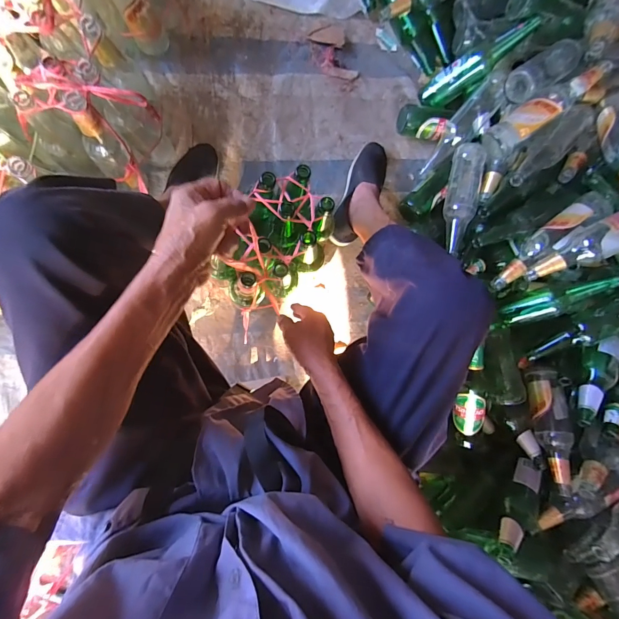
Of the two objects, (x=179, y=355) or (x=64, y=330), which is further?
(x=179, y=355)

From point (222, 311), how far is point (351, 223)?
35.1 cm

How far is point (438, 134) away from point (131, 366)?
850 millimetres

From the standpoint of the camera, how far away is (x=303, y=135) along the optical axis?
2.725 feet

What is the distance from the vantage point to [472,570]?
0.930ft

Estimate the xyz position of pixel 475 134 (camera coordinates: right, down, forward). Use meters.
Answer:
(0.389, -0.410, 0.805)

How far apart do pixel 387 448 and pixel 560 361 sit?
0.62m

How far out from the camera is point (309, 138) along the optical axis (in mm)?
834

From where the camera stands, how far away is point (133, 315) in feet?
1.02

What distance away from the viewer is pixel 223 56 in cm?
80.7

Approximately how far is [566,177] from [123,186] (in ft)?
3.10

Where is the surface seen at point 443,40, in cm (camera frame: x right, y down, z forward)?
(33.2, -66.6, 85.2)

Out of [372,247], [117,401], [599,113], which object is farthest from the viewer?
[599,113]

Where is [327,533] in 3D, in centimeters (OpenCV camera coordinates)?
(1.6, 19.4, 29.9)

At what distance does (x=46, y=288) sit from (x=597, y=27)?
102.1 centimetres

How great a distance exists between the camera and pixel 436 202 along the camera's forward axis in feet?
2.73

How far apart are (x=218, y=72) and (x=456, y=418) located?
95.0 cm

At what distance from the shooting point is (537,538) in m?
0.69

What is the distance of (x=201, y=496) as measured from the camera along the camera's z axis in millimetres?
336

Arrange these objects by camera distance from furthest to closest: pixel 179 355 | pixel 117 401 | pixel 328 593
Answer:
pixel 179 355 > pixel 117 401 > pixel 328 593

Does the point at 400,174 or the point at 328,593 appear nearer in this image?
the point at 328,593

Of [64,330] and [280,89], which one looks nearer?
[64,330]

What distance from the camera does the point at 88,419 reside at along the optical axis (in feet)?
0.95
